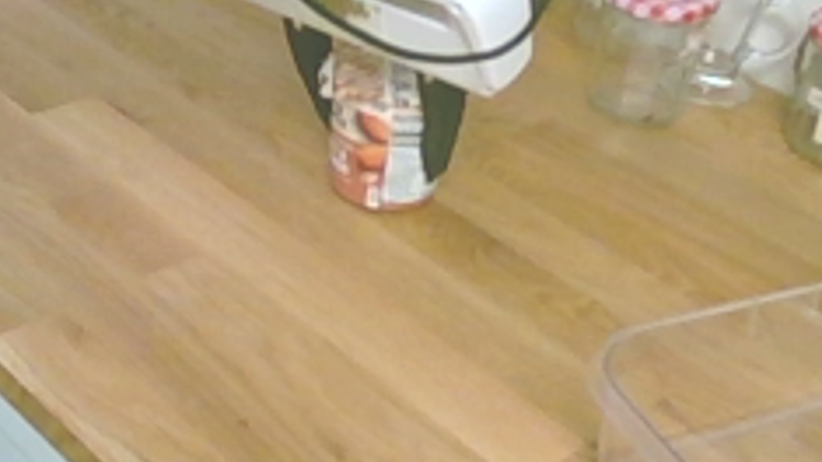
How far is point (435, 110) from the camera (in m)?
0.785
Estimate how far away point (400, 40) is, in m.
0.749
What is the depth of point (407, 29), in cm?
73.9
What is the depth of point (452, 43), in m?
0.723
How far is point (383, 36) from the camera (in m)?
0.757
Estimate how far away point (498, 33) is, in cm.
70.6
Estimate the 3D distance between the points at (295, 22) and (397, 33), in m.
0.091
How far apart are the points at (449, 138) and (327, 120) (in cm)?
9.7
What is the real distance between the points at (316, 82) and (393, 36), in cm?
10.2
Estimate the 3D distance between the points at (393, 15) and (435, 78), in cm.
4.5
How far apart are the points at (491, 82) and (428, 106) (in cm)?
6.9
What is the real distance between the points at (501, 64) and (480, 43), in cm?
2.1
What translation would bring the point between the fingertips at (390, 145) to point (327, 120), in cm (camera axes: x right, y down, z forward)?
-3.9, -1.6, 0.6
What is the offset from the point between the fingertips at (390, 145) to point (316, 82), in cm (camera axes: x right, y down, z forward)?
-4.5, -3.6, -1.7
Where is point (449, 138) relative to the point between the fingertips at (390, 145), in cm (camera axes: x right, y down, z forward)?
3.4, 0.3, -5.3
